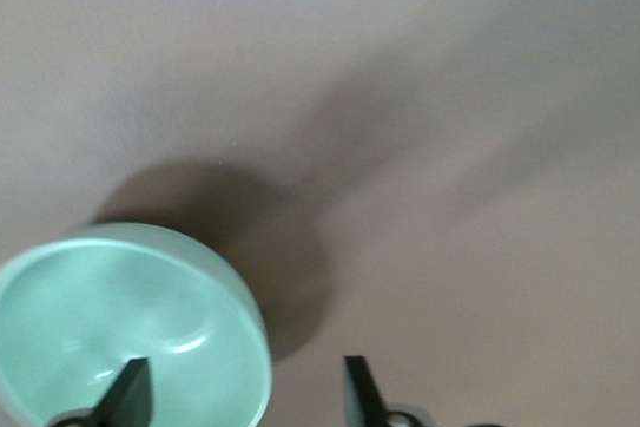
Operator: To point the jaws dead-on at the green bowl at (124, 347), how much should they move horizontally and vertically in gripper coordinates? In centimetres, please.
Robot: 7.7 to the left, 3.2 down
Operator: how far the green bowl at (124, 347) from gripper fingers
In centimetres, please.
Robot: 12.5
